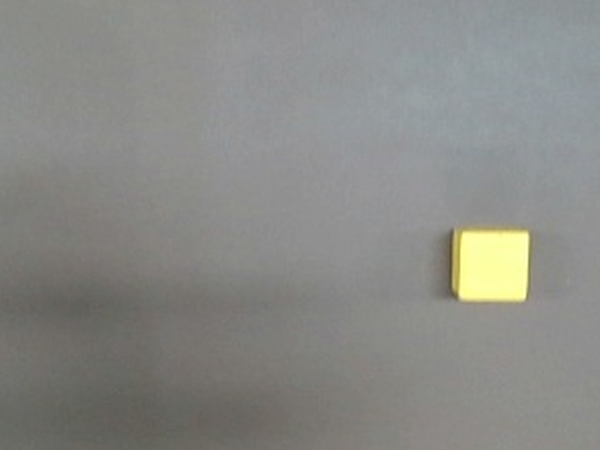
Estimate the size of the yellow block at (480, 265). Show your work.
True size ≈ 5.5 cm
Opposite edges: (453, 265), (529, 265)
Size in pixels = 529 - 453 = 76 px
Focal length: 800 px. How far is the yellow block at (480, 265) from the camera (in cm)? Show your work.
Distance from the camera = focal length · true size / size in pixels = 800 · 5.5 / 76 = 57.9 cm
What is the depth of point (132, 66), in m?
0.606
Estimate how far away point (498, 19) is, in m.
0.591
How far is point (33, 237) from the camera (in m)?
0.633
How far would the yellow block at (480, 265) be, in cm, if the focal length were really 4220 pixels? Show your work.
Distance from the camera = focal length · true size / size in pixels = 4220 · 5.5 / 76 = 305.4 cm
